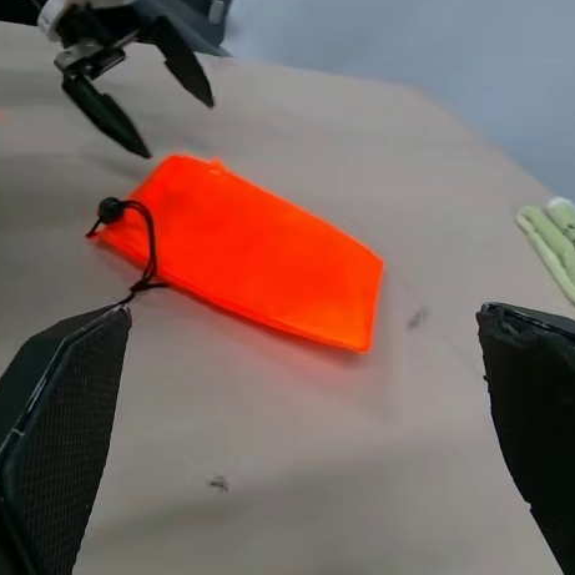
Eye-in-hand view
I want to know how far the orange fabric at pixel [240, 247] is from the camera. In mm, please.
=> The depth is 337 mm.
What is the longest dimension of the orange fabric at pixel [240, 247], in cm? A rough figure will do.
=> Somewhere around 19 cm.
